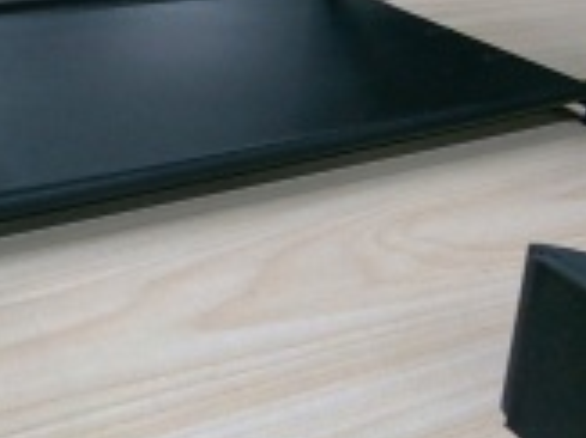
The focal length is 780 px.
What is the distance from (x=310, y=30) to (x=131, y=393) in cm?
26.6

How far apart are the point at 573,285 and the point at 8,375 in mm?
130

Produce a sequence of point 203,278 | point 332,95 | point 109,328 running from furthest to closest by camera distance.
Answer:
point 332,95 > point 203,278 > point 109,328

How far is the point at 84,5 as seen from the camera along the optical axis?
1.318 ft

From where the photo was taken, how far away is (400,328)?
21.9 centimetres

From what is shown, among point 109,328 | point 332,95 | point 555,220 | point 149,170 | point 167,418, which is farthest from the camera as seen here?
point 332,95

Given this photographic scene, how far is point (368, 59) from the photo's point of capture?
0.37m

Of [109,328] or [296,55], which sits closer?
[109,328]

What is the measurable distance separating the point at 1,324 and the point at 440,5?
1.338 ft

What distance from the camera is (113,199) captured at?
242mm

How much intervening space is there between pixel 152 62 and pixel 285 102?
0.219 ft

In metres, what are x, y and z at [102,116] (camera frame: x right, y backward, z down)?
(-0.072, -0.287, -0.039)

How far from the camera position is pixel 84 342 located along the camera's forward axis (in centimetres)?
19.2

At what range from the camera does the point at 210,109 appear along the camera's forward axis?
305 millimetres

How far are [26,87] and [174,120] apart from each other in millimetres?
65

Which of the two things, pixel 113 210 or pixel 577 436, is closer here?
pixel 577 436

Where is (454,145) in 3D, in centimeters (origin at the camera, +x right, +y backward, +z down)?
(6.2, -33.3, -2.9)

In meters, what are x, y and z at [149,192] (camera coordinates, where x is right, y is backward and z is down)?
(-0.049, -0.263, -0.009)

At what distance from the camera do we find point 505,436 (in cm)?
19.0

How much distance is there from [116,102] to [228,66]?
0.06 metres

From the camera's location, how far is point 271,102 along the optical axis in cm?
31.6

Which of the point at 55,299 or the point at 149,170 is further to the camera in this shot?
the point at 149,170

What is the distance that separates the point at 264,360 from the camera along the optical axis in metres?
0.20
